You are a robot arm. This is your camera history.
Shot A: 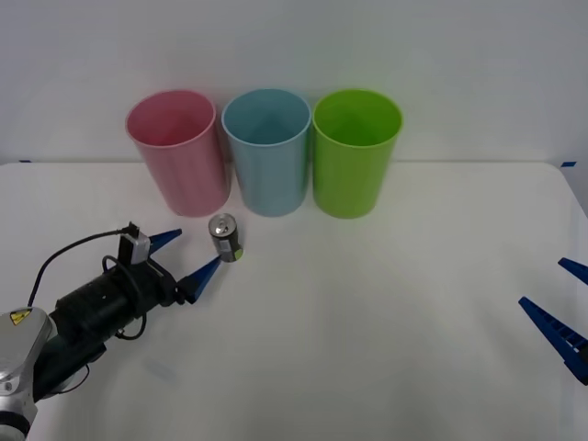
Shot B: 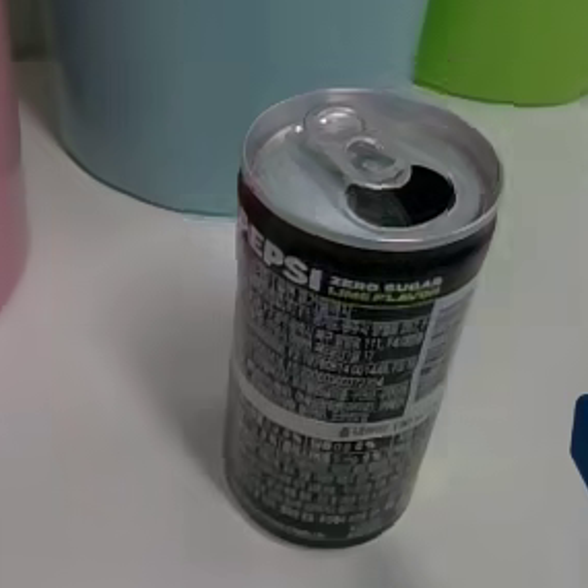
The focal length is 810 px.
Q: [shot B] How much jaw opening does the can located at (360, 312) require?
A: 4.8 cm
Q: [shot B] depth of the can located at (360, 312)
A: 15.2 cm
